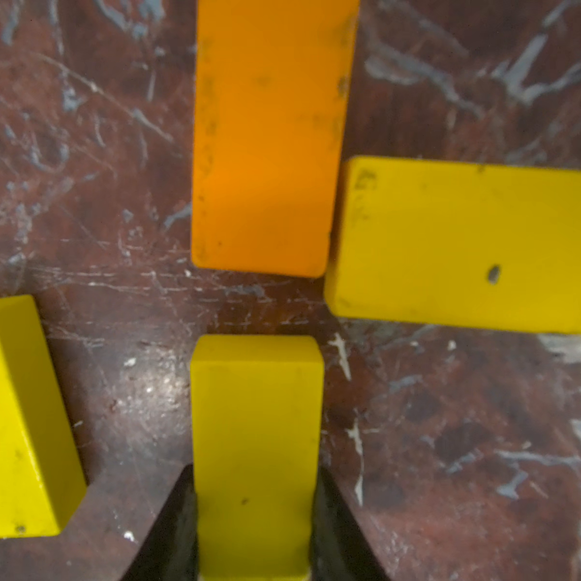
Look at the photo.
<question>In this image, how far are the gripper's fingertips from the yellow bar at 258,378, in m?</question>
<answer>0.039 m</answer>
